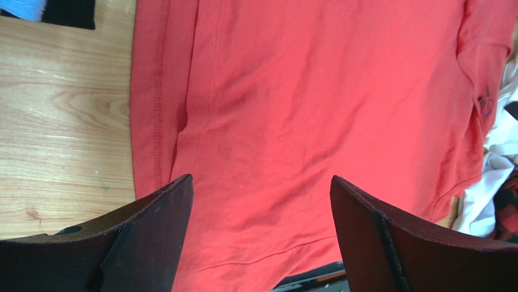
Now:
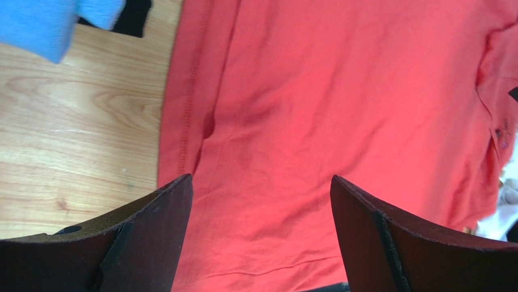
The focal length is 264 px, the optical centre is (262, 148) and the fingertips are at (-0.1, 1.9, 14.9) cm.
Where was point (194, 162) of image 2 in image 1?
[171, 157]
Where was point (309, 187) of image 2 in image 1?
[295, 172]
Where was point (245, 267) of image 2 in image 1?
[236, 257]
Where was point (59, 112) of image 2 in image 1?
[14, 117]
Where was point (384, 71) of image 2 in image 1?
[361, 47]
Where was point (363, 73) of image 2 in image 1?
[340, 50]
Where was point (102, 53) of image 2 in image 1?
[54, 50]
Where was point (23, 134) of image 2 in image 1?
out of view
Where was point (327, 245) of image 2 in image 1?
[318, 227]
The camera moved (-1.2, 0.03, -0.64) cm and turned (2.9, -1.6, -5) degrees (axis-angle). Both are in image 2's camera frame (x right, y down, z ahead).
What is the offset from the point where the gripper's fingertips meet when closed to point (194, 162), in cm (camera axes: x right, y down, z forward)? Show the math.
In image 1: (171, 157)
Lens distortion: small
Without the rotation = (171, 157) rotated by (-2.9, 1.6, 5) degrees = (178, 163)
Parallax in x = 178 − 194 = -16 px
Pixels from centre = 178 − 262 = -84 px
Depth = (focal length × move right − pixels from centre × move ahead) / parallax = (264 × (-1.2) − (-84) × (-0.64)) / (-16) = (-316.8 − 53.76) / (-16) = -370.56 / (-16) = 23.2 cm
Right of the camera = (x − centre x) × depth / focal length = (194 − 262) × 23.2 / 264 = -6.0 cm
Down from the camera = (y − centre y) × depth / focal length = (162 − 148) × 23.2 / 264 = 1.2 cm
Offset = (right, down, depth) − fingertips = (-6.0, 1.2, 23.2) − (-0.1, 1.9, 14.9) = (-5.9, -0.7, 8.3) cm
Would the fingertips close on that exact spot? no
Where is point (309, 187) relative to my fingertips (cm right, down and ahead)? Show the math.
In image 1: (295, 172)
Lens distortion: small
Without the rotation = (295, 172) rotated by (-2.9, 1.6, 5) degrees = (300, 189)
Parallax in x = 300 − 309 = -9 px, too small to triangulate
Depth ≈ 29.9 cm
Right of the camera = (x − centre x) × depth / focal length = (309 − 262) × 29.9 / 264 = 5.3 cm
Down from the camera = (y − centre y) × depth / focal length = (187 − 148) × 29.9 / 264 = 4.4 cm
Offset = (right, down, depth) − fingertips = (5.3, 4.4, 29.9) − (-0.1, 1.9, 14.9) = (5.4, 2.5, 15.0) cm
Would the fingertips close on that exact spot? no
